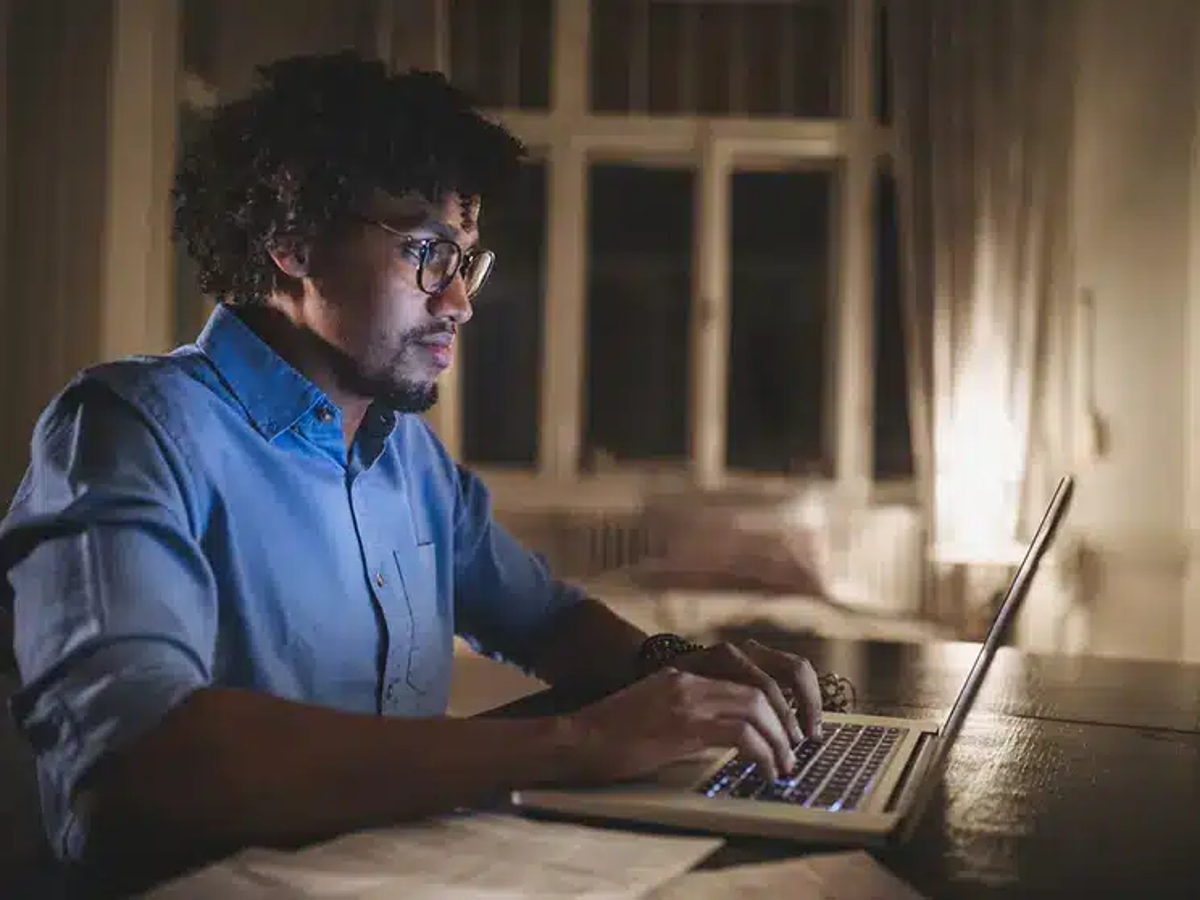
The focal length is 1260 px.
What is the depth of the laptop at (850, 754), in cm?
89.6
